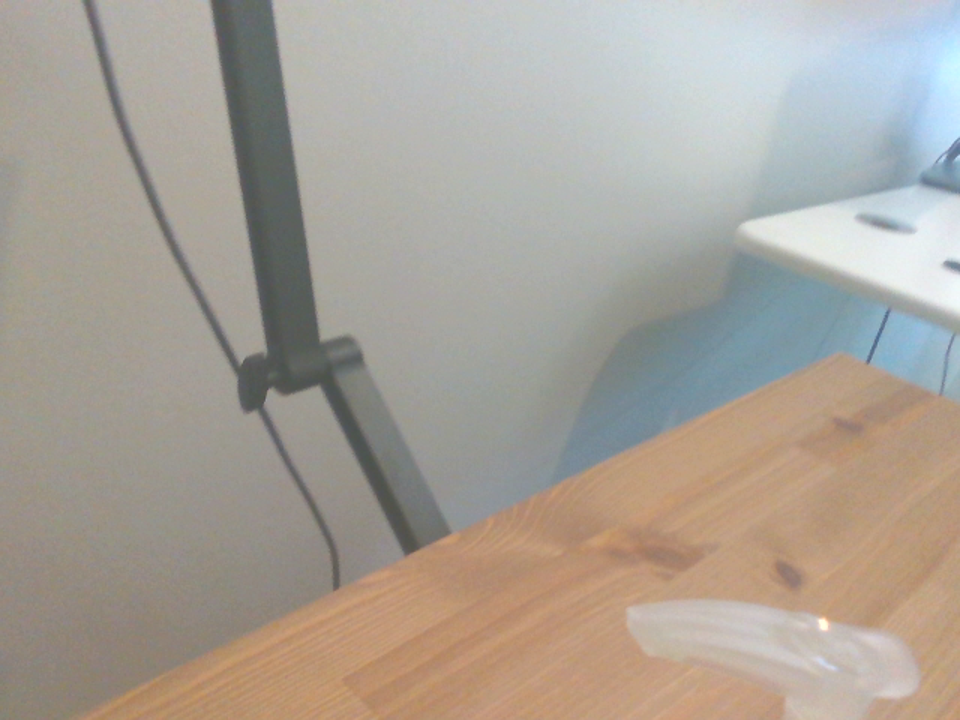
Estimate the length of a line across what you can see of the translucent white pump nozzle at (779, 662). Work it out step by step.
Actual size ≈ 12.6 cm
Edges: (633, 637), (917, 687)
Apparent size = √((917 − 633)² + (687 − 637)²) = 288 px
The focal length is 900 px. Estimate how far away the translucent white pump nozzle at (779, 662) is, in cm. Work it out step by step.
Distance = focal length × actual size ÷ apparent size = 900 × 12.6 ÷ 288 = 39.4 cm
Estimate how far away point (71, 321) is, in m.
0.57
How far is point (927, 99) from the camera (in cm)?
130.0
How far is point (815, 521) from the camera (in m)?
0.50
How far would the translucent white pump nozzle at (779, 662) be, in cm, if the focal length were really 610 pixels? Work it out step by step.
Distance = focal length × actual size ÷ apparent size = 610 × 12.6 ÷ 288 = 26.7 cm
